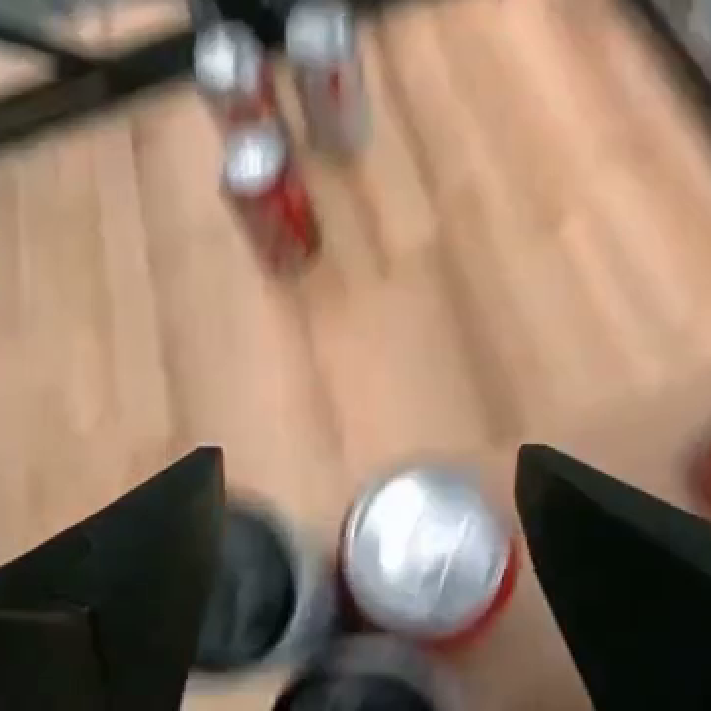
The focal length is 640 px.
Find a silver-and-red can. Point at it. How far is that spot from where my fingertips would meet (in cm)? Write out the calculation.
Where the fingertips would meet: at (379, 469), depth ≈ 10.9 cm
Silver-and-red can: at (267, 194), depth ≈ 48.7 cm
Ahead = object depth - fingertip depth = 48.7 - 10.9 = 37.8 cm
Right of the fingertips ≈ -4.8 cm
Down from the fingertips ≈ -14.5 cm
Total distance = √(ahead² + right² + down²) = √(37.8² + (-4.8)² + (-14.5)²) = 40.8 cm
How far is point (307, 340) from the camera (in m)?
0.565
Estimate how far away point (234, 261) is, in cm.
61.9
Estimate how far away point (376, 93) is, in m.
0.668
